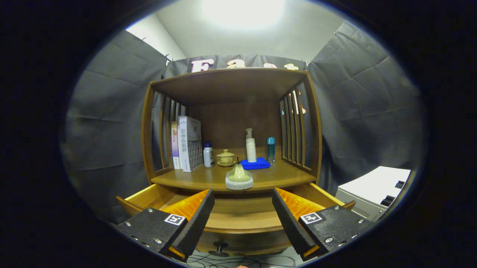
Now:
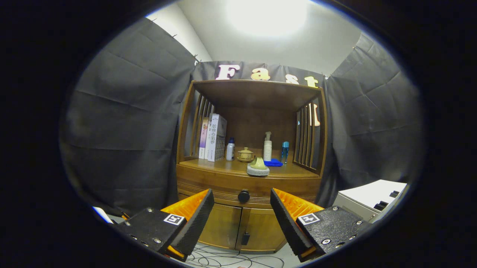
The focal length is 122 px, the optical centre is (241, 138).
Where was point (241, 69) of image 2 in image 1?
[215, 62]
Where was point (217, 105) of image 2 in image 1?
[188, 105]
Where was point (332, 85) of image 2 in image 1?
[314, 71]
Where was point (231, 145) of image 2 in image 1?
[208, 149]
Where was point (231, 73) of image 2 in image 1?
[205, 68]
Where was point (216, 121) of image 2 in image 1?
[185, 124]
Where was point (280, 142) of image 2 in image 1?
[265, 138]
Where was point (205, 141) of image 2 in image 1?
[177, 149]
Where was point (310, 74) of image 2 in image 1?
[290, 61]
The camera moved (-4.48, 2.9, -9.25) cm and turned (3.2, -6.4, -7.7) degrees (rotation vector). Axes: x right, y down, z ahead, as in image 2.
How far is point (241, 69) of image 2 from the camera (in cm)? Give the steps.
Same point in image 1: (215, 62)
Lens distortion: too large to triangulate
Depth by eye ≈ 140.6 cm
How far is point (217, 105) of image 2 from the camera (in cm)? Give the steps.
Same point in image 1: (188, 105)
Lens distortion: too large to triangulate
Depth by eye ≈ 74.1 cm
